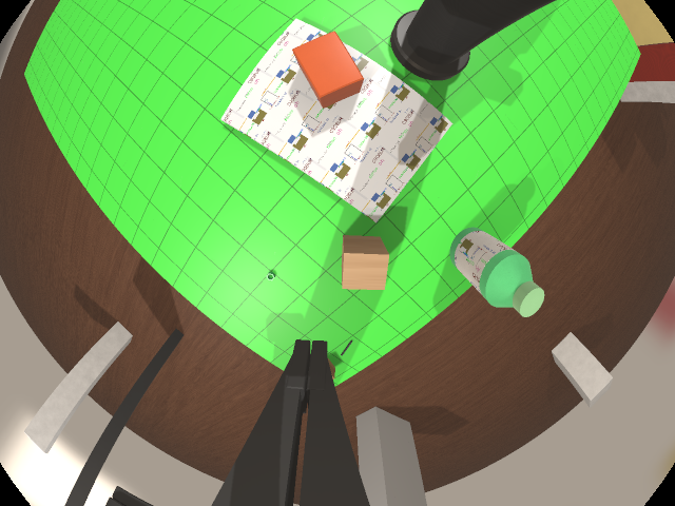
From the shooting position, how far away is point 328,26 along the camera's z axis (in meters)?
0.191

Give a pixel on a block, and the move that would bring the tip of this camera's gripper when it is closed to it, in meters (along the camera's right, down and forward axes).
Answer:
[364, 263], offset (0.040, -0.047, 0.104)

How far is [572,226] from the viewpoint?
966 mm

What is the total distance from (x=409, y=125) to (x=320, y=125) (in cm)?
9.2

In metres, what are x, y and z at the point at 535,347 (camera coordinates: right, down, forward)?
(1.434, 0.685, 1.299)

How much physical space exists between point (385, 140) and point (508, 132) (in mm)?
168

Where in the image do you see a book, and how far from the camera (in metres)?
[341,134], 0.228 metres

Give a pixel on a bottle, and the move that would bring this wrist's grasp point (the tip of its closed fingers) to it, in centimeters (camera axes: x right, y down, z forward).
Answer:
(496, 271), offset (16.0, -3.9, 6.6)

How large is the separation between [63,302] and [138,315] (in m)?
1.216

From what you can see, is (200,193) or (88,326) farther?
(88,326)

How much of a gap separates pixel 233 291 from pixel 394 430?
1.645 m

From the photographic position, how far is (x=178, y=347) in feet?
4.169

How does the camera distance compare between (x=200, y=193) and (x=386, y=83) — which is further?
(x=200, y=193)

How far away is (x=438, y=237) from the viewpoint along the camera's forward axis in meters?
0.282

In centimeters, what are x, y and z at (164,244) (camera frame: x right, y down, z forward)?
(-24.1, -1.2, 28.5)

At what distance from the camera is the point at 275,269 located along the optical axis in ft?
0.978

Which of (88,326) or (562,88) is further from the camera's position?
(88,326)

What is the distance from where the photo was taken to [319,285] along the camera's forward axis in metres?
0.306

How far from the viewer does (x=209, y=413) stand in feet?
5.131

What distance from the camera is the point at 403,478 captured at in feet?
3.311
